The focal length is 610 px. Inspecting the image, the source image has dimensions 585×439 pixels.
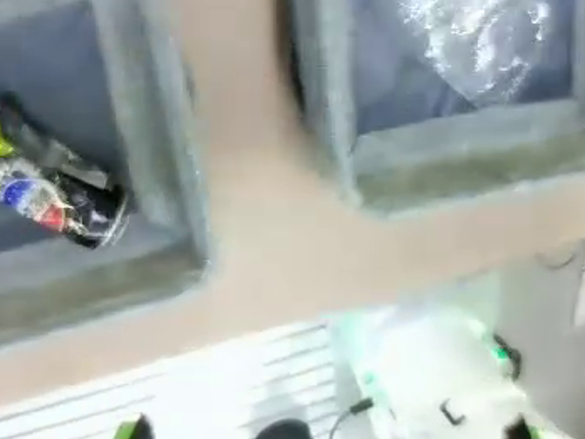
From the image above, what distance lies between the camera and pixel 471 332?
715 millimetres

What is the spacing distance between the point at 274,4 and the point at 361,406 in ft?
1.665

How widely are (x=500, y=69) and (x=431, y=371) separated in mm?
350

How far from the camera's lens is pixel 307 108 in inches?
16.16

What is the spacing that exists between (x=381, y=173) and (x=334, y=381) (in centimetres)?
37.5

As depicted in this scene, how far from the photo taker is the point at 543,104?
49.6cm

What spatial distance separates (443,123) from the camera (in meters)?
0.473

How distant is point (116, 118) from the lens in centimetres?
39.3

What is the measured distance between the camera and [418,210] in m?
0.404

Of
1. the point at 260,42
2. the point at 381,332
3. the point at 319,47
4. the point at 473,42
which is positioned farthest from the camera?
the point at 381,332

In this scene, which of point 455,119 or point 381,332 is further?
point 381,332

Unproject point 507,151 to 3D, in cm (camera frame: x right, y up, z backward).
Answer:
(17.6, 5.9, -48.1)

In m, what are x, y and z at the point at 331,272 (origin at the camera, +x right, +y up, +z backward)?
(0.032, -0.044, -0.508)

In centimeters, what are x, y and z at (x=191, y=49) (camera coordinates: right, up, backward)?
(-6.7, 11.5, -39.5)

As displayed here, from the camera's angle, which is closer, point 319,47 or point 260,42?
point 319,47

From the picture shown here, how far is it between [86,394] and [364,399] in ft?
1.106

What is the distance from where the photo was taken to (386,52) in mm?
434

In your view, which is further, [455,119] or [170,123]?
[455,119]

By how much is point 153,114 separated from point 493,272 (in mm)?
524

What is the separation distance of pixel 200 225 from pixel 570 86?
34.8 centimetres

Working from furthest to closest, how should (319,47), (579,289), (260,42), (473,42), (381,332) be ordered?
(579,289), (381,332), (473,42), (260,42), (319,47)

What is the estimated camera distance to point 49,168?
362 millimetres

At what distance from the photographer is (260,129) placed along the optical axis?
1.430 ft
